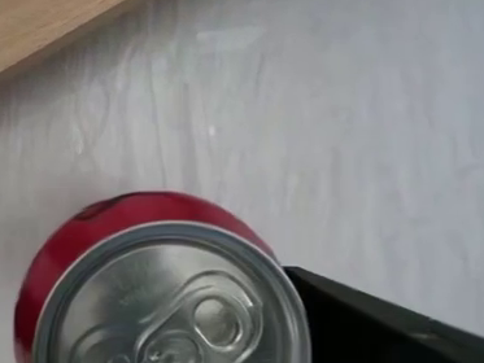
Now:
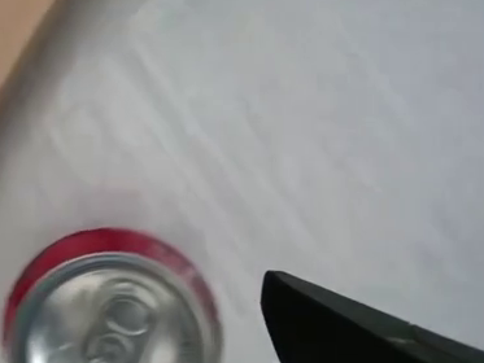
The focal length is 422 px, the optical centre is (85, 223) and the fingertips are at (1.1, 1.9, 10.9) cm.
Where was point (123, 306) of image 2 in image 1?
[211, 307]
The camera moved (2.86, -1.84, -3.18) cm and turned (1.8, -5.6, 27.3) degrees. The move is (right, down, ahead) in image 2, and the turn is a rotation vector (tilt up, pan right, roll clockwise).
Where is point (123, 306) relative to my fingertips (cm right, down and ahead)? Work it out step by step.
Same point in image 1: (211, 307)
Lens distortion: small
Without the rotation = (211, 307) rotated by (-1.8, 5.6, -27.3) degrees = (286, 244)
Disparity in x = 286 - 123 = 163 px
Pixels from centre = 286 - 85 = 201 px
Depth = (focal length * move right - pixels from centre * move ahead) / disparity = (422 * 2.86 - 201 * (-3.18)) / 163 = (1206.92 - (-639.18)) / 163 = 1846.1 / 163 = 11.3 cm
Right of the camera = (x - centre x) * depth / focal length = (123 - 85) * 11.3 / 422 = 1.0 cm
Down from the camera = (y - centre y) * depth / focal length = (306 - 223) * 11.3 / 422 = 2.2 cm
From the fingertips = (right, down, depth) - fingertips = (1.0, 2.2, 11.3) - (1.1, 1.9, 10.9) = (-0.1, 0.3, 0.4) cm
Would closing now pinch that exact spot? yes
